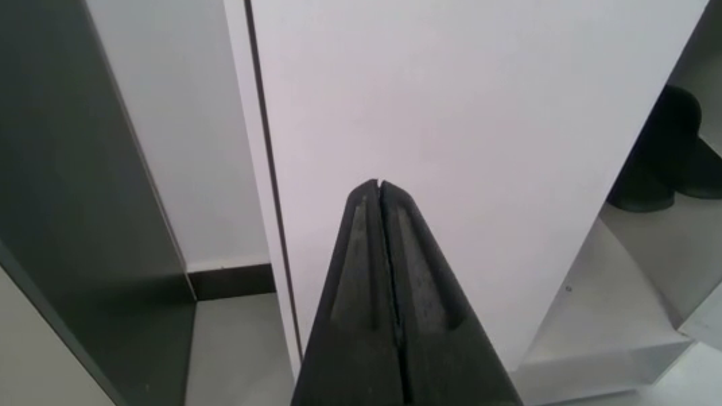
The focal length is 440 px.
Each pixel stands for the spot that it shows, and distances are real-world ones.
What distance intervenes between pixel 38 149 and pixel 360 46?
253 mm

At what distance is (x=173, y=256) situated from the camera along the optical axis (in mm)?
600

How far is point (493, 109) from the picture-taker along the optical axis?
251 millimetres

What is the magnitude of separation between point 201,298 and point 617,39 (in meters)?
0.647

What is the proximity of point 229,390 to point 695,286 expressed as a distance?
583 millimetres

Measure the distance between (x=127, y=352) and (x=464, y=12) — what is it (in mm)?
420

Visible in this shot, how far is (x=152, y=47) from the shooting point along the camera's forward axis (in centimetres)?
44.4

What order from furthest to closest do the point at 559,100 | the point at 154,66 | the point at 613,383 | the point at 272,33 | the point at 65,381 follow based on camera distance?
the point at 613,383, the point at 154,66, the point at 65,381, the point at 559,100, the point at 272,33

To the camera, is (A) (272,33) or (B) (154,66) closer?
(A) (272,33)

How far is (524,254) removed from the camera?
34.2 cm

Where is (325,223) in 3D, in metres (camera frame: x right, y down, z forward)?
(-0.024, 0.014, 0.289)

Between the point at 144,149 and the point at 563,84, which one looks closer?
the point at 563,84

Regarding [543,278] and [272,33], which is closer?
[272,33]

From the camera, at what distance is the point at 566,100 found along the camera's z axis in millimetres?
256

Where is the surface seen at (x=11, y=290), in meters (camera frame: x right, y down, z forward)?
(-0.234, 0.059, 0.281)

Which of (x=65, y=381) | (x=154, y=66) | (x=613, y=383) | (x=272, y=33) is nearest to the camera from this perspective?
(x=272, y=33)

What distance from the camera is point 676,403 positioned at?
59.4 cm

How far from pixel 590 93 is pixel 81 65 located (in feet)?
1.341

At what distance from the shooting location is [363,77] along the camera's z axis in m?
0.225

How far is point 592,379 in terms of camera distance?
56.2cm

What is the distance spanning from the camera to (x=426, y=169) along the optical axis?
0.890 ft

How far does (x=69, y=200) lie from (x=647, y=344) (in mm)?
614

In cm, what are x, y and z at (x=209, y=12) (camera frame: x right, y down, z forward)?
(-15.0, -18.7, 43.3)
